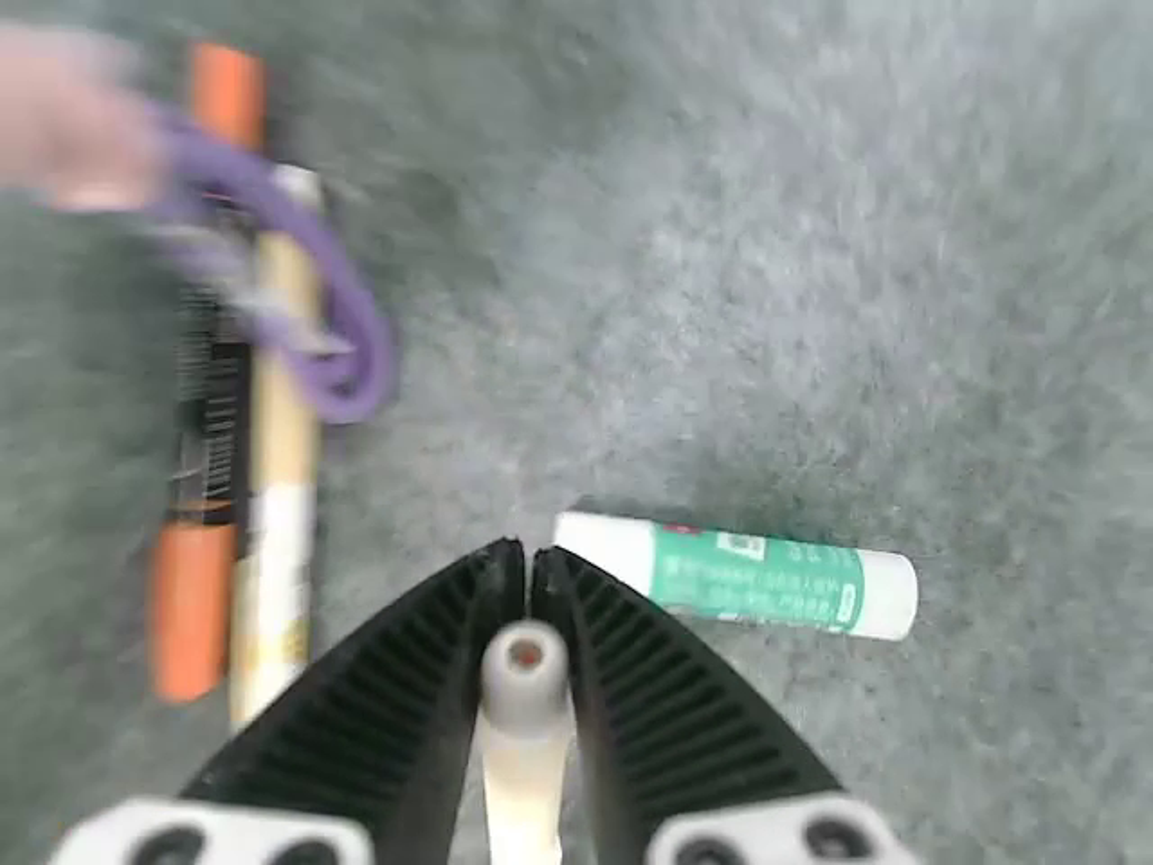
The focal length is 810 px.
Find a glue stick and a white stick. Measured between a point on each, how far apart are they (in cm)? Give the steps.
Glue stick: pixel (741, 579), depth ≈ 18.1 cm
White stick: pixel (523, 723), depth ≈ 11.4 cm
Difference across the image ≈ 4.3 cm
Depth difference = 18.1 - 11.4 = 6.7 cm
Straight-line distance = sqrt(difference across the image^2 + depth difference^2) = sqrt(4.3^2 + 6.7^2) = 8.0 cm
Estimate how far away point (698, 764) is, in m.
0.086
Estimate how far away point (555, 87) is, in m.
0.189
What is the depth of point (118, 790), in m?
0.194
